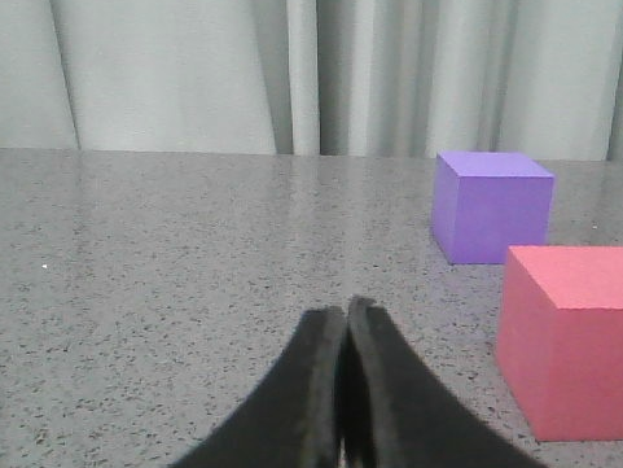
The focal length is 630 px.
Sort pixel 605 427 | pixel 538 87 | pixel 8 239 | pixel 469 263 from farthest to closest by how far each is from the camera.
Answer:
pixel 538 87 → pixel 8 239 → pixel 469 263 → pixel 605 427

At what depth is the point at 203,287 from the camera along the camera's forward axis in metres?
0.374

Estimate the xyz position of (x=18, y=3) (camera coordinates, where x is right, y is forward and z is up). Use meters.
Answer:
(-0.271, 0.599, 0.214)

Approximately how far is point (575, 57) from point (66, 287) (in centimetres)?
52.8

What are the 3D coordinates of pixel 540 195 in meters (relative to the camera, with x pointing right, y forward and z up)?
(0.143, 0.391, 0.024)

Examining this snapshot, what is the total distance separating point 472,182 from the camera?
38.7cm

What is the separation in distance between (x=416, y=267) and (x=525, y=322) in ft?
0.460

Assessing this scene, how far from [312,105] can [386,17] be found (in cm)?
11.4

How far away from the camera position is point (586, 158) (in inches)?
26.19

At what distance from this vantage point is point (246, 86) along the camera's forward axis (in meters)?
0.636

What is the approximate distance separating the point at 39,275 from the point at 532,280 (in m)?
0.281

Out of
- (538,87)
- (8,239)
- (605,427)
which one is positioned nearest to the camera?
(605,427)

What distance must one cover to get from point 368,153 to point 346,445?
58.2 centimetres

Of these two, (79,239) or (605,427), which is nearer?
(605,427)

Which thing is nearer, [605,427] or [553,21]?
[605,427]

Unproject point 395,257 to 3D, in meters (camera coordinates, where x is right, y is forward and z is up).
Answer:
(0.056, 0.417, -0.015)

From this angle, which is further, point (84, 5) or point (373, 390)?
point (84, 5)

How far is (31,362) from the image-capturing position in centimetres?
30.1

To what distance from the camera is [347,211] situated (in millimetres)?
499

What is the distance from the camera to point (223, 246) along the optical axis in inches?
16.89

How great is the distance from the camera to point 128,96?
642mm

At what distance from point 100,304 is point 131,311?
20 millimetres

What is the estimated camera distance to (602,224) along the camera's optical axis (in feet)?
1.576
